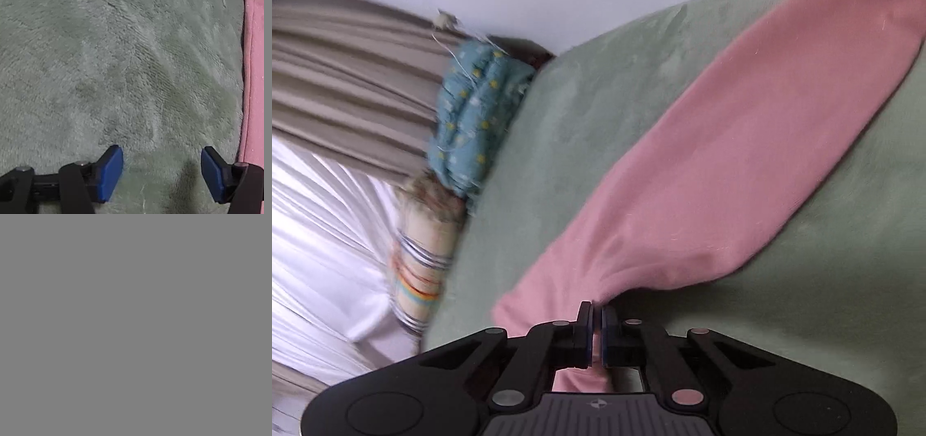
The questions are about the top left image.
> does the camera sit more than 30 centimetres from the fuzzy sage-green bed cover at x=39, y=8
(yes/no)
no
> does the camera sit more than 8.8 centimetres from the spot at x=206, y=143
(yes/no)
yes
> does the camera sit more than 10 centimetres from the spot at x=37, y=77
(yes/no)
yes
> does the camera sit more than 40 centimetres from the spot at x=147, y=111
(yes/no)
no
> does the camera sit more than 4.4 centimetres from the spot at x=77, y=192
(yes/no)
yes
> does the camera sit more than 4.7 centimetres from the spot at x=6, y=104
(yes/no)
yes
